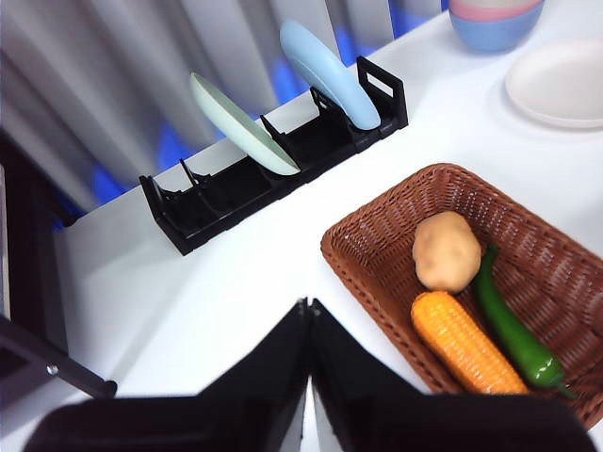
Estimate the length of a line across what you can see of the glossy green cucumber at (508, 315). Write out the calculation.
Actual size ~ 13.7 cm
Opposite edges: (480, 264), (549, 388)
Size in the image = sqrt((549 - 480)**2 + (388 - 264)**2) = 142 px
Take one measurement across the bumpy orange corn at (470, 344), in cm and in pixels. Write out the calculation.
Actual size ~ 4.4 cm
Opposite edges: (447, 365), (484, 333)
Size in the image = sqrt((484 - 447)**2 + (365 - 333)**2) = 49 px
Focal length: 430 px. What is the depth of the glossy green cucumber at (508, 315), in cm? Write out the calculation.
Depth = focal length * actual size / size in the image = 430 * 13.7 / 142 = 41.5 cm
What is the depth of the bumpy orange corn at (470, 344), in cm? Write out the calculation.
Depth = focal length * actual size / size in the image = 430 * 4.4 / 49 = 38.6 cm
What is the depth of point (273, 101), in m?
0.821
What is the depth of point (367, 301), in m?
0.430
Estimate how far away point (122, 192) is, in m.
0.802
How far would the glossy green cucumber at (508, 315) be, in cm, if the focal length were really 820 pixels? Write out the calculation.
Depth = focal length * actual size / size in the image = 820 * 13.7 / 142 = 79.1 cm
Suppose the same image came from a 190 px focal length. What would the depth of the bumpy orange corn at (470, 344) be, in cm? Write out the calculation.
Depth = focal length * actual size / size in the image = 190 * 4.4 / 49 = 17.1 cm
